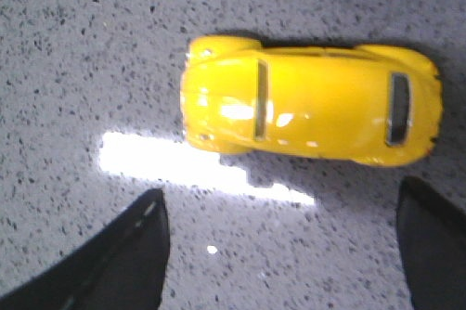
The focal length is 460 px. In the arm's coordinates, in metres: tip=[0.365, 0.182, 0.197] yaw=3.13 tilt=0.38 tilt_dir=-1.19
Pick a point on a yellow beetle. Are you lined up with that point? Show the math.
Yellow beetle: at (365, 103)
Going straight down, the gripper lands at: (317, 164)
Gap right in the picture ≈ 0.021 m
Gap up in the picture ≈ 0.027 m
Picture right, in the arm's axes = (cos(yaw), sin(yaw)) = (cos(3.13), sin(3.13)) = (-1.000, 0.012)
Picture up, in the arm's axes = (-sin(yaw), cos(yaw)) = (-0.012, -1.000)
Move = gap right * picture right + gap up * picture up = 0.021 * (-1.000, 0.012) + 0.027 * (-0.012, -1.000) = (-0.021, -0.027) m
Goal = tip + move = (0.365, 0.182) + (-0.021, -0.027) = (0.344, 0.155) m
Length of the move = sqrt((-0.021)^2 + (-0.027)^2) = 0.034 m
Lined up (within 0.02 m)? 0.034 >= 0.02, so no
